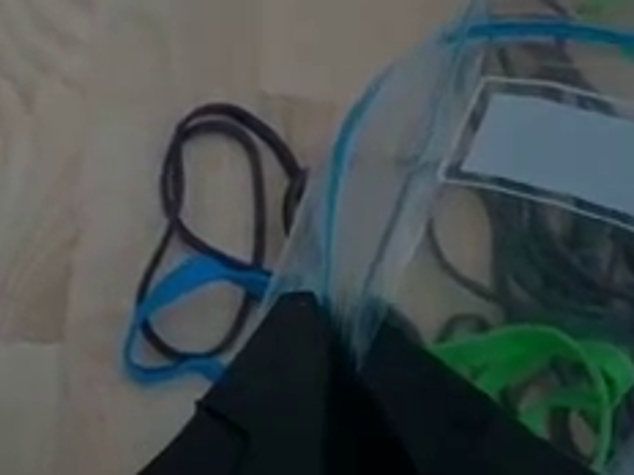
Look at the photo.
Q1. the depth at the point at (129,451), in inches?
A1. The estimated depth of the point at (129,451) from the camera is 7.6 inches.

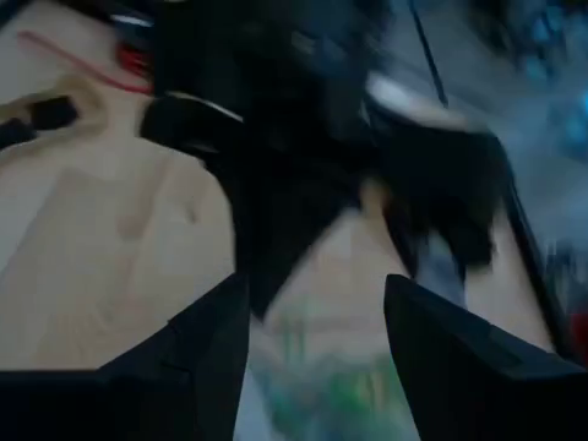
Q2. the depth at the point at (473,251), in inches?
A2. The estimated depth of the point at (473,251) from the camera is 20.3 inches.

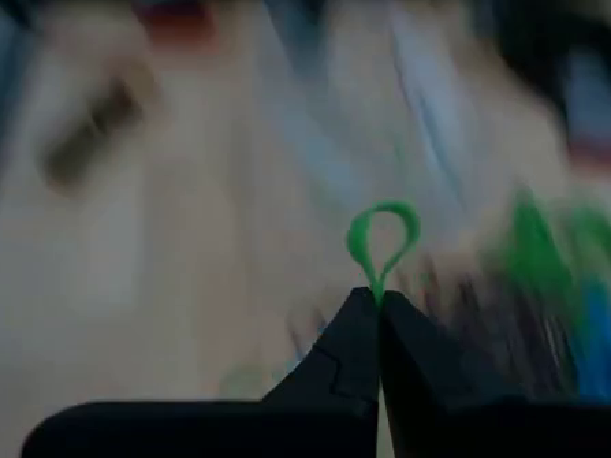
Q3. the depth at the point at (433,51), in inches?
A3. The estimated depth of the point at (433,51) from the camera is 18.4 inches.

